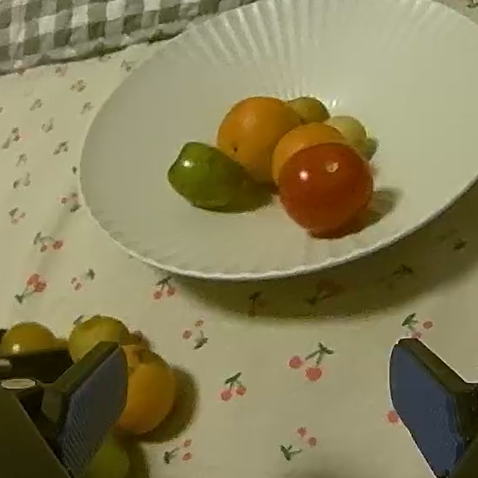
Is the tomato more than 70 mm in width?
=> Nope
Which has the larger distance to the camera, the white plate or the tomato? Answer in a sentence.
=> Of the white plate and the tomato, the one with the larger depth is the white plate.
